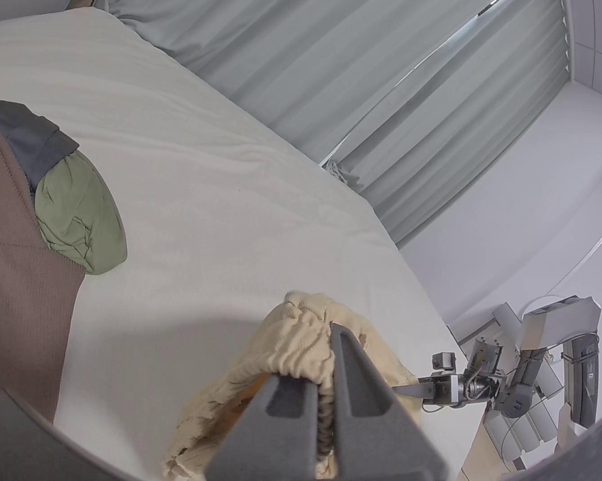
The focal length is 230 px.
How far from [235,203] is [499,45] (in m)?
1.852

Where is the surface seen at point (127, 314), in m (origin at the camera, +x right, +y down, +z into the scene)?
(-0.180, 0.081, 0.209)

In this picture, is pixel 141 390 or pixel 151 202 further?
pixel 151 202

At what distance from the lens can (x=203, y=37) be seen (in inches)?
27.47

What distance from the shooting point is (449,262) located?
1932 millimetres

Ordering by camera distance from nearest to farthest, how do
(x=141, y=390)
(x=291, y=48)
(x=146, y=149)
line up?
(x=141, y=390) → (x=146, y=149) → (x=291, y=48)

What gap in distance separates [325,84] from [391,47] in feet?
1.353

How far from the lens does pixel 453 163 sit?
5.127ft

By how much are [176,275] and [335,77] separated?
1.144 metres

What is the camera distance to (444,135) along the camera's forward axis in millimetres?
1362

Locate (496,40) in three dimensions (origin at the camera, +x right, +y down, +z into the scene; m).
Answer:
(1.225, -1.217, 0.812)

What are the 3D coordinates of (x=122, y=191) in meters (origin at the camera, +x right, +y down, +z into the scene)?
(-0.254, -0.061, 0.280)

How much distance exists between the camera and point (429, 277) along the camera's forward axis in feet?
6.680

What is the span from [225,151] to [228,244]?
0.321 metres

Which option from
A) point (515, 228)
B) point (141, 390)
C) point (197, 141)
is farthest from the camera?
point (515, 228)

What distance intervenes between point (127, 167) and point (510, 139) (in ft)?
8.576

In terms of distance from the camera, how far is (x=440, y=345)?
30.69 inches

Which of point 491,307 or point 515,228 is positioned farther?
point 491,307

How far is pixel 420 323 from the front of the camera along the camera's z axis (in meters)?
0.771

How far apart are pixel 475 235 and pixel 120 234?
7.819 ft

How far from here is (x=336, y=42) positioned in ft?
2.728

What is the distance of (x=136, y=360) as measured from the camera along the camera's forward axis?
19.0 centimetres

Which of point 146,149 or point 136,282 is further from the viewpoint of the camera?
point 146,149
